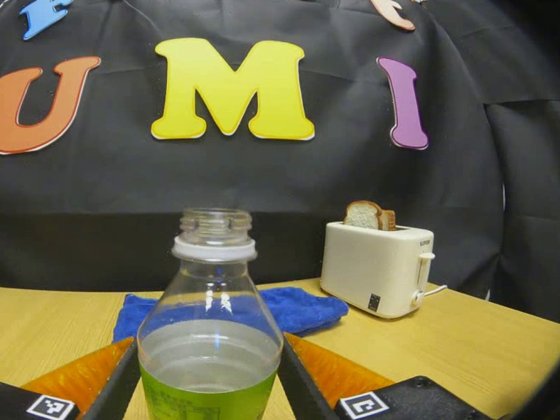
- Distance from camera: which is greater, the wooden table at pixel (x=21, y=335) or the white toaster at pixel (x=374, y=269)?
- The white toaster.
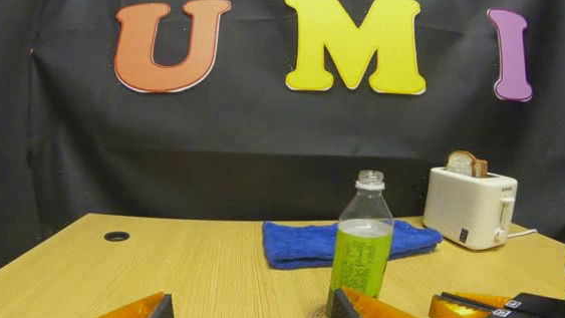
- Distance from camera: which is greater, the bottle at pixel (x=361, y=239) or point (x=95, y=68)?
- Point (x=95, y=68).
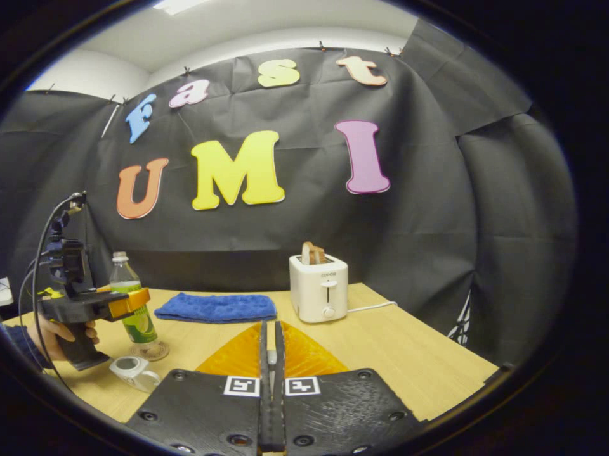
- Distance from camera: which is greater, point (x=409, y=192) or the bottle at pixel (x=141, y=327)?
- Point (x=409, y=192).
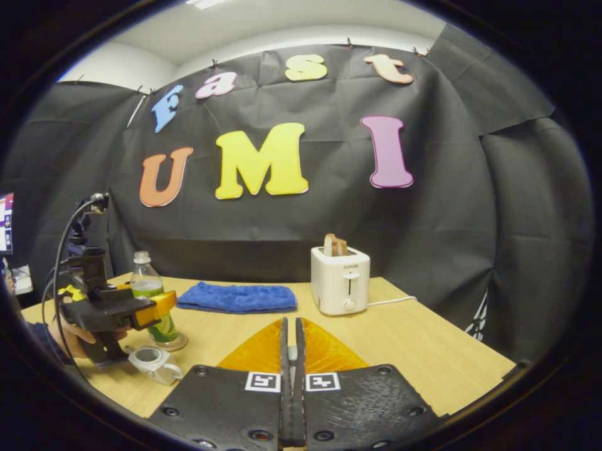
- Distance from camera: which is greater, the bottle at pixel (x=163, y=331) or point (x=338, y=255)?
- Point (x=338, y=255).
